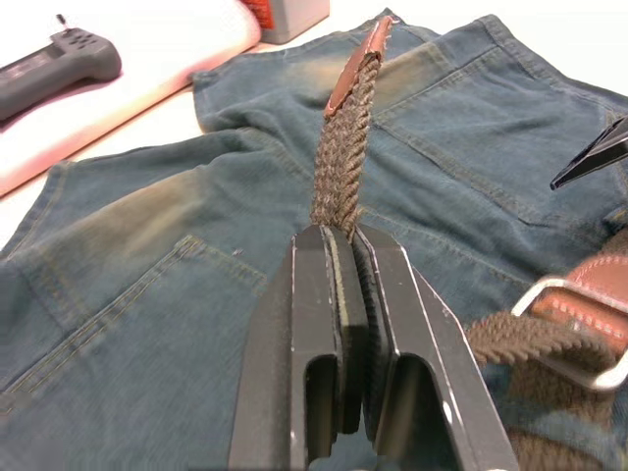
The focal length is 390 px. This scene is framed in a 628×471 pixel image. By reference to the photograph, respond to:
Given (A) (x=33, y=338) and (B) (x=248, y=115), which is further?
(B) (x=248, y=115)

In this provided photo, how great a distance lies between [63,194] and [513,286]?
37.3 centimetres

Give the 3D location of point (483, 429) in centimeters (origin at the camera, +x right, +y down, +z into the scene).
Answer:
(2.3, 2.6, 5.1)

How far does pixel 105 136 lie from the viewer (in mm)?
418

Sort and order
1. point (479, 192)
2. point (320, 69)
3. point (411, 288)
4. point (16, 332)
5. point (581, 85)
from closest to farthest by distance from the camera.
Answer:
point (411, 288)
point (16, 332)
point (479, 192)
point (581, 85)
point (320, 69)

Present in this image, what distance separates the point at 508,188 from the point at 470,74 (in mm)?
169

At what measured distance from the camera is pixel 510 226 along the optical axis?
0.238 meters

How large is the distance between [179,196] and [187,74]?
0.774 ft

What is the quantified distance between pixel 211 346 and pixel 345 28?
0.477m

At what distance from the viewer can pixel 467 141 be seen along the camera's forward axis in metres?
0.321

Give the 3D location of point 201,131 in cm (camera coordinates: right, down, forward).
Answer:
(-11.6, -10.7, 40.6)

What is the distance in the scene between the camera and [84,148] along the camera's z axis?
40.6 centimetres

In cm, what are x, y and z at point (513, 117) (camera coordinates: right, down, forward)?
(17.8, -10.3, 33.7)

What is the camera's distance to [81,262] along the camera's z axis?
24.7 centimetres

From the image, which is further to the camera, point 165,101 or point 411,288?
point 165,101

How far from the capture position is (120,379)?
20.7 cm

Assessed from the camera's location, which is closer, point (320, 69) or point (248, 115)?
point (248, 115)

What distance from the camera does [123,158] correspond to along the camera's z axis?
370 mm

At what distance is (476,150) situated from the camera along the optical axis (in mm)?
312

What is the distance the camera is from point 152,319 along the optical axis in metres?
0.232

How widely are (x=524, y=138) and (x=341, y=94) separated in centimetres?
26.3

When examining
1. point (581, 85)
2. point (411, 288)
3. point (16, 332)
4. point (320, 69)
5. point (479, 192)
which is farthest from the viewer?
point (320, 69)

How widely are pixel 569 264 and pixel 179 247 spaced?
0.242 meters
